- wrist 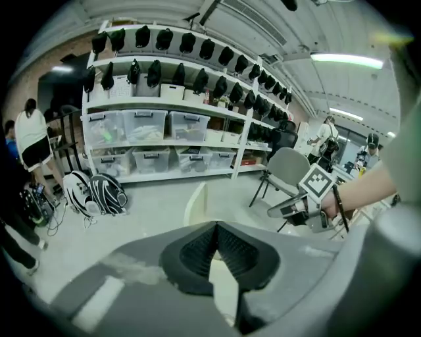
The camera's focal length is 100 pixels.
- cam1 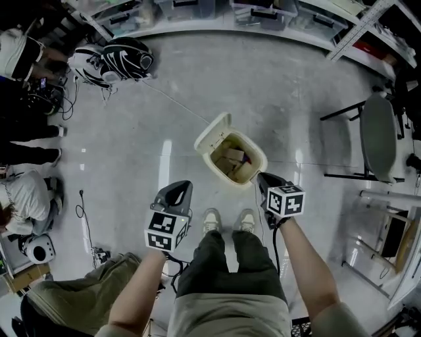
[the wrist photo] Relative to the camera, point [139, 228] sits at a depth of 26.4 in.
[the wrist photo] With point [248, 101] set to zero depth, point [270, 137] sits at 19.7 in.
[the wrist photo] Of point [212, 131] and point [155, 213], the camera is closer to point [155, 213].
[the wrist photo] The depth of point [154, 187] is 44.7 in.
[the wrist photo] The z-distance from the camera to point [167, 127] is 49.1 in.
